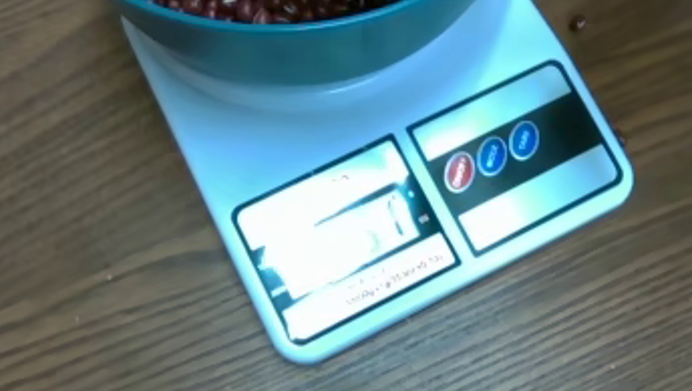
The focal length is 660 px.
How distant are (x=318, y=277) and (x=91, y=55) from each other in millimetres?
146

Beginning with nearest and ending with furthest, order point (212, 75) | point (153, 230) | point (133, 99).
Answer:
point (212, 75) → point (153, 230) → point (133, 99)

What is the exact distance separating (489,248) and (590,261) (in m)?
0.04

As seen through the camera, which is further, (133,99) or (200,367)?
(133,99)

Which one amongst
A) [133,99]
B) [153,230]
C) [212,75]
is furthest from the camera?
[133,99]

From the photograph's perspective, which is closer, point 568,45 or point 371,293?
point 371,293

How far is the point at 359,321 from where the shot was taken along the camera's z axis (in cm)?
23.1

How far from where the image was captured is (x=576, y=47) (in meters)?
0.29

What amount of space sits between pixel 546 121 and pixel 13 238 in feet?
0.70

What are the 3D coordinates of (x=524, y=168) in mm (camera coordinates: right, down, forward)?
(68, -10, 247)

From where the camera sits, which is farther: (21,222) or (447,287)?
(21,222)

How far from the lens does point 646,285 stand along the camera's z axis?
24.7 cm

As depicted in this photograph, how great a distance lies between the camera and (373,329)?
0.23 metres

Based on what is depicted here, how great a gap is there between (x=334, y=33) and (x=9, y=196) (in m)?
0.17

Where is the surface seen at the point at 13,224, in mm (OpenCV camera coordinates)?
(-132, 12, 267)

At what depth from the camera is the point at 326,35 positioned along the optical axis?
0.603 ft

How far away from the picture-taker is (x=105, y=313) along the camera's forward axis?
25.2cm

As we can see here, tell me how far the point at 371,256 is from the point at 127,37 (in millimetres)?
149

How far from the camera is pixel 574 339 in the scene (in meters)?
0.24

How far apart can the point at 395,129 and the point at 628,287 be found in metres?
0.11

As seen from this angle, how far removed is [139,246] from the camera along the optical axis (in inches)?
10.27

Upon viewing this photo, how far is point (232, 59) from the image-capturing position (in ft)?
0.67

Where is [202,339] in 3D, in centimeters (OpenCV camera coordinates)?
(-5.4, 5.5, 24.7)
